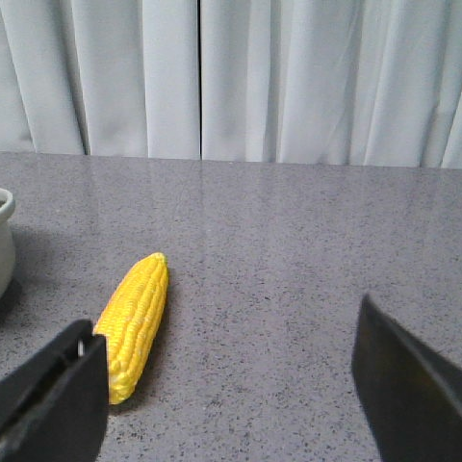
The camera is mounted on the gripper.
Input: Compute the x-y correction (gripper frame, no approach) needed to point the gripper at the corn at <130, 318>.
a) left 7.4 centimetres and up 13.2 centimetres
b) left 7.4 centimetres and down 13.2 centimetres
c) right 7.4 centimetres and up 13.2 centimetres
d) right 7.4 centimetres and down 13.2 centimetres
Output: b
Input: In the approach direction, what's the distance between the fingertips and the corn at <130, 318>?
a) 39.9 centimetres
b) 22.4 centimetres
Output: b
